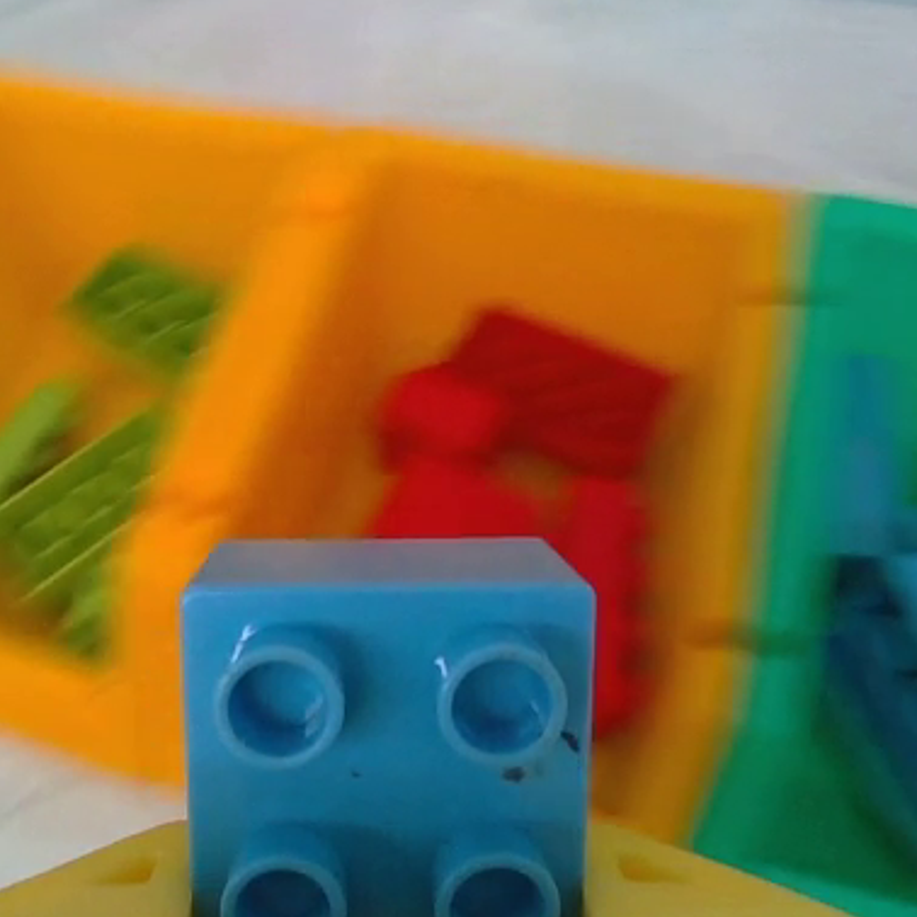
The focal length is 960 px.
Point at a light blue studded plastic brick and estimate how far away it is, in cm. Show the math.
Position in the image: (389, 755)
Edge pixels: (188, 817), (588, 817)
Apparent size = 588 - 188 = 400 px
Real size ≈ 3.1 cm
Distance from the camera = focal length * real size / apparent size = 960 * 3.1 / 400 = 7.4 cm
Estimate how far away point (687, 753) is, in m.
0.19
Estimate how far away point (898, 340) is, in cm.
25.2
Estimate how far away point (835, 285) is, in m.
0.23
